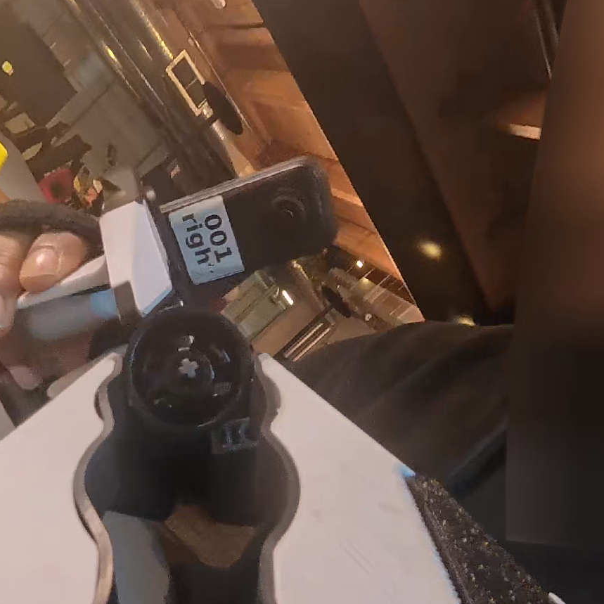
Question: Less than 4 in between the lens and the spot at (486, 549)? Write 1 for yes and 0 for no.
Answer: 1

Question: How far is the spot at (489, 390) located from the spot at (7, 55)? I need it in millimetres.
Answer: Close to 5041 mm.

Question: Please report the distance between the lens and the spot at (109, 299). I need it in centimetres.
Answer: 21.4 cm from the camera.

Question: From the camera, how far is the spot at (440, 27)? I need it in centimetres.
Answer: Looks like 426.4 cm.

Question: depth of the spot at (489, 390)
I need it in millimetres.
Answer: It's about 354 mm away.

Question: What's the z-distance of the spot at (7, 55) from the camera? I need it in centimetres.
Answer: Depth: 440.8 cm.

